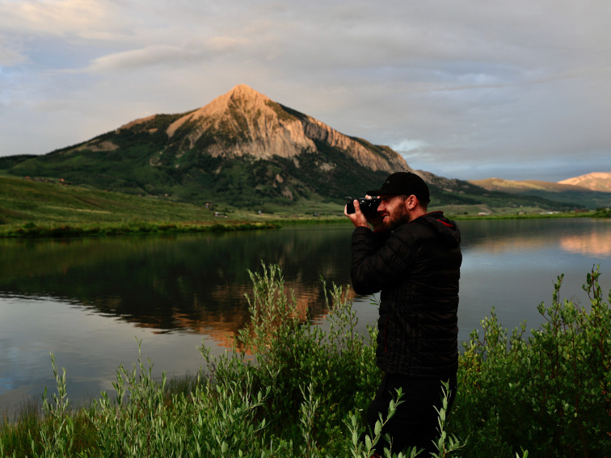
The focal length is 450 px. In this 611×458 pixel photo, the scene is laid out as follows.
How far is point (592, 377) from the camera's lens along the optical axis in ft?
17.8

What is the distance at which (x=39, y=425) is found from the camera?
7585mm

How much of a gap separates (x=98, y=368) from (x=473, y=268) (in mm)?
29416

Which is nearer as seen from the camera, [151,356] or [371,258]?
[371,258]

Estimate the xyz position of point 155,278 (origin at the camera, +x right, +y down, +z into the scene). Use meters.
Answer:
(-10.37, 3.42, 31.58)

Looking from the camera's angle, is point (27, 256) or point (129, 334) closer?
point (129, 334)

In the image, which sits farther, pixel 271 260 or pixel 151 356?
pixel 271 260

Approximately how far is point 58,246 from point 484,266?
50.2m

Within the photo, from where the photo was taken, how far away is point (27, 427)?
24.5 feet

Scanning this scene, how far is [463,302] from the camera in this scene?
885 inches

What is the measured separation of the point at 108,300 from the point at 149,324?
653 centimetres

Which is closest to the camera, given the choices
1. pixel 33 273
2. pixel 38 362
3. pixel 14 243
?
pixel 38 362

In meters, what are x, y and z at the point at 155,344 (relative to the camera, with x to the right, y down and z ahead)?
(-5.16, 3.99, 15.73)

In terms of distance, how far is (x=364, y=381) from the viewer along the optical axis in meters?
7.01

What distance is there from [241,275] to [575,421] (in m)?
28.5

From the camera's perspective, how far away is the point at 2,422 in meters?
8.70

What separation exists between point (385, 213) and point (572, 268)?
34913mm

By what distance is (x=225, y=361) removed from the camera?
24.6ft

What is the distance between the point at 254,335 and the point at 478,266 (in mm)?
27359

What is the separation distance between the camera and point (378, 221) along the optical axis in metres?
4.48

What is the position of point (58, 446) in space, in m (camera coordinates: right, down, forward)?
(-2.26, 1.99, 4.19)

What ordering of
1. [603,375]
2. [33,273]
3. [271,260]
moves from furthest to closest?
[271,260], [33,273], [603,375]

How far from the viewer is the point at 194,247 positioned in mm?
56577
